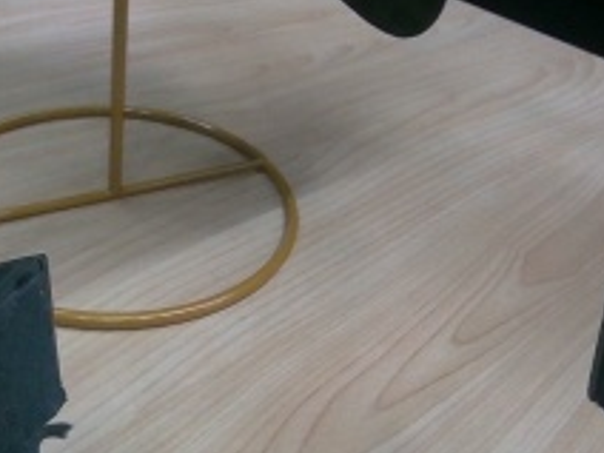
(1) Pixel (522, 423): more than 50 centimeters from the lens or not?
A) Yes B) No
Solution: B) No
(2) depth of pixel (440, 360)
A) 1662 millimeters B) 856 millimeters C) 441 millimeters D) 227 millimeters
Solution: D) 227 millimeters
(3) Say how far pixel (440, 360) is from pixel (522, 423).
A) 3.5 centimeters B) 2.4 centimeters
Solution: A) 3.5 centimeters
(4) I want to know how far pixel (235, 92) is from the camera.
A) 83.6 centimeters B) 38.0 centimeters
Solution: B) 38.0 centimeters
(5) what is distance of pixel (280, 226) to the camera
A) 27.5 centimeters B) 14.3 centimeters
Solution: A) 27.5 centimeters
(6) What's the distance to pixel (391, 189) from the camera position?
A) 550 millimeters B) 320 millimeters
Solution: B) 320 millimeters
